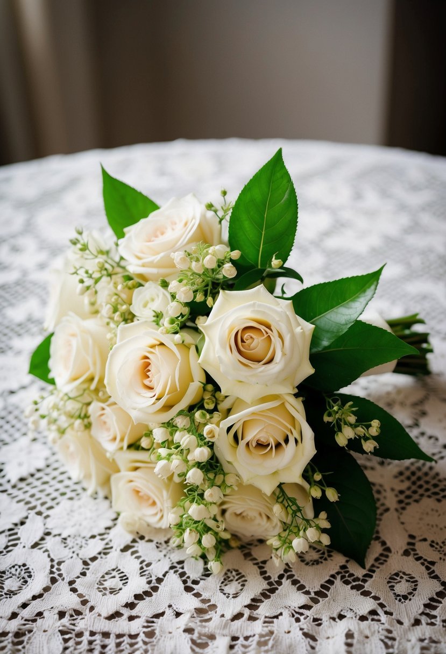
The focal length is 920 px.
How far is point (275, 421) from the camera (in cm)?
48.0
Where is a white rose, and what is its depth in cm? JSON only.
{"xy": [255, 344], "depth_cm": 46.4}
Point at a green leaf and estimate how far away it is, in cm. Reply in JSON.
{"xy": [348, 503], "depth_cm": 51.3}
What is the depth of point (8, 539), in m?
0.541
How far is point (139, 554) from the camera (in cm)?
52.8
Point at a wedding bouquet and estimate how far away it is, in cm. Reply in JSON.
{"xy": [218, 375], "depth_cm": 47.0}
